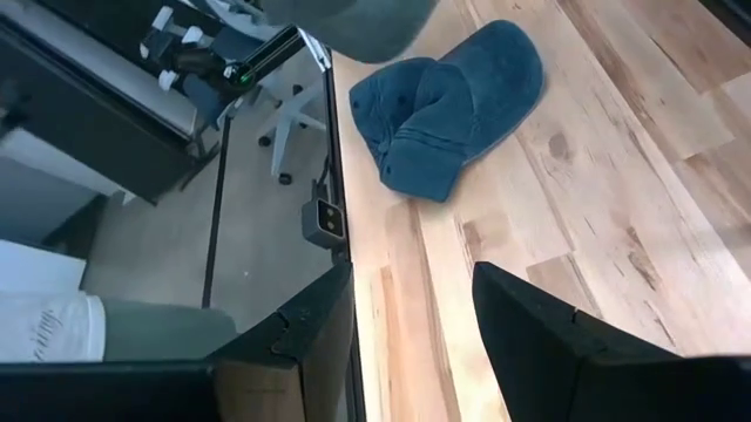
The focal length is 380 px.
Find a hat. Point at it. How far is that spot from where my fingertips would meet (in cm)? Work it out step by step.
Where the fingertips would meet: at (419, 275), depth ≈ 10.9 cm
Hat: at (437, 107), depth ≈ 39.6 cm
Ahead = object depth − fingertip depth = 39.6 − 10.9 = 28.7 cm
Right of the fingertips ≈ 4.6 cm
Down from the fingertips ≈ -12.6 cm
Total distance = √(ahead² + right² + down²) = √(28.7² + 4.6² + (-12.6)²) = 31.7 cm
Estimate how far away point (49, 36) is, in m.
2.349
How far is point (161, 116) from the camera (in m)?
2.902
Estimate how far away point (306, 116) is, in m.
2.067
